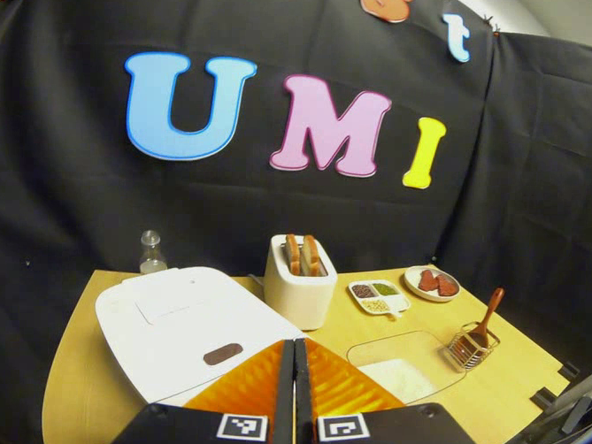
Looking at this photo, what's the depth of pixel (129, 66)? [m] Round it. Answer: The depth is 0.49 m.
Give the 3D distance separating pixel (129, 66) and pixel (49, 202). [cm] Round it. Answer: They're about 45 cm apart.
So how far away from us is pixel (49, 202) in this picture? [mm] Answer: Maybe 535 mm.
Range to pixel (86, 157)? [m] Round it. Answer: Looks like 0.54 m.
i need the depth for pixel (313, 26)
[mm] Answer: It's about 601 mm away.
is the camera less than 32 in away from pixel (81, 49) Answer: yes
